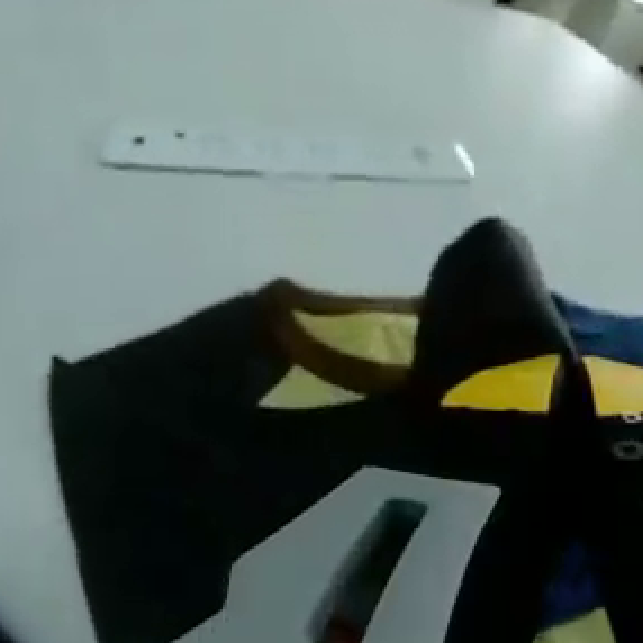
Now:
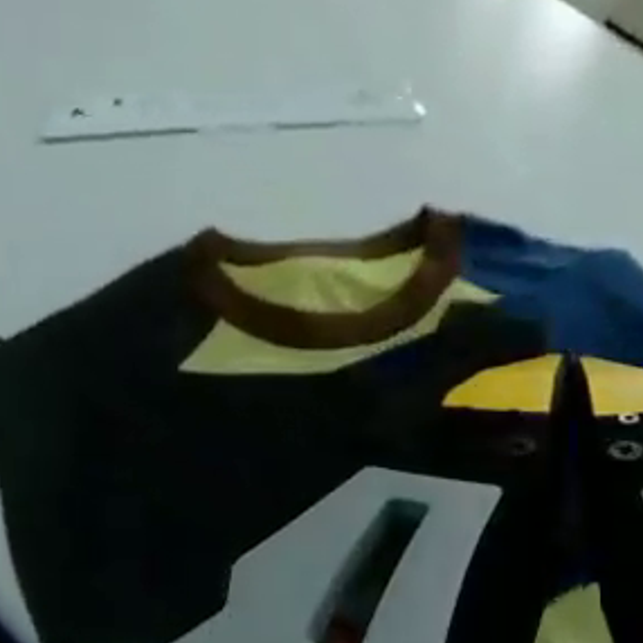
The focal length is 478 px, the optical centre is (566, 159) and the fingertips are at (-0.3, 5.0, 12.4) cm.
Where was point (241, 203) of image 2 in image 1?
[307, 253]
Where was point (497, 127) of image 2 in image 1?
[527, 162]
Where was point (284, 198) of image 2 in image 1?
[340, 249]
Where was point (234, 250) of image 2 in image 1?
[307, 300]
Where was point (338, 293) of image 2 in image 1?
[401, 346]
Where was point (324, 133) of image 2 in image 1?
[380, 188]
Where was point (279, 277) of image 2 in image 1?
[350, 329]
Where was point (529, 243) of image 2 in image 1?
[570, 309]
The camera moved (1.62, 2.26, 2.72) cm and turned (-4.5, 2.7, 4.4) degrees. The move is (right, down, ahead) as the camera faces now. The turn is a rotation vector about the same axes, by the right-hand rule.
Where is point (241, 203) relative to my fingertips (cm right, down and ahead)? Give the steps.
Same point in image 1: (307, 253)
Lens distortion: too large to triangulate
Estimated depth ≈ 20.7 cm
Right of the camera ≈ -17.0 cm
Down from the camera ≈ 2.3 cm
From the fingertips = (right, down, depth) − fingertips = (-17.0, 2.3, 20.7) − (-0.3, 5.0, 12.4) = (-16.7, -2.7, 8.3) cm
Between the fingers? no
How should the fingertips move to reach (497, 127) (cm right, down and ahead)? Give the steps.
Same point in image 1: (527, 162)
Lens distortion: small
Corrected for the turn = (527, 162) rotated by (4.5, -2.7, -4.4) degrees = (503, 128)
Shift in x = 503 − 497 = 6 px, too small to triangulate
Estimated depth ≈ 37.6 cm
Right of the camera = (x − centre x) × depth / focal length = (497 − 566) × 37.6 / 478 = -5.4 cm
Down from the camera = (y − centre y) × depth / focal length = (127 − 159) × 37.6 / 478 = -2.5 cm
From the fingertips = (right, down, depth) − fingertips = (-5.4, -2.5, 37.6) − (-0.3, 5.0, 12.4) = (-5.1, -7.5, 25.2) cm
Between the fingers? no
